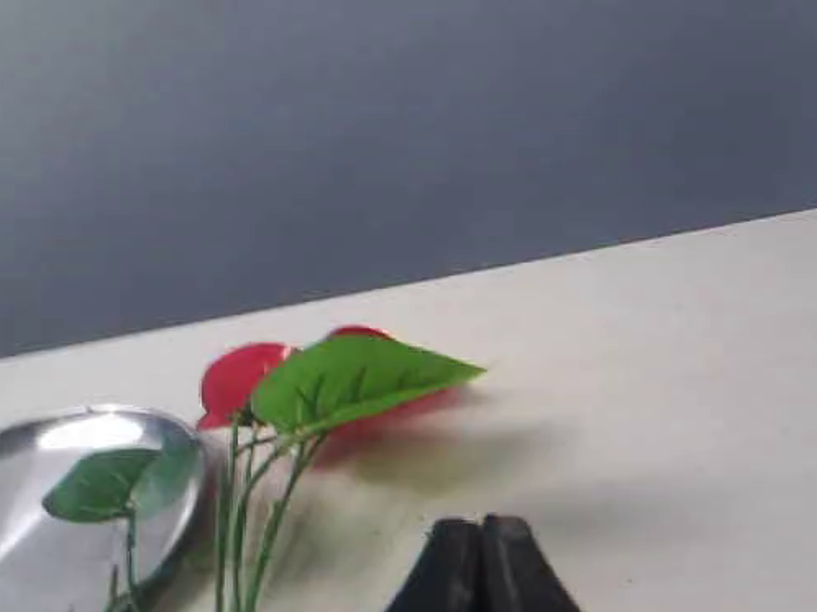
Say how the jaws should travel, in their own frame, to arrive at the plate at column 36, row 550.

0.250m left, 0.191m down, 0.298m forward

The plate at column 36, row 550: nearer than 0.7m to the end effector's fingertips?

Yep

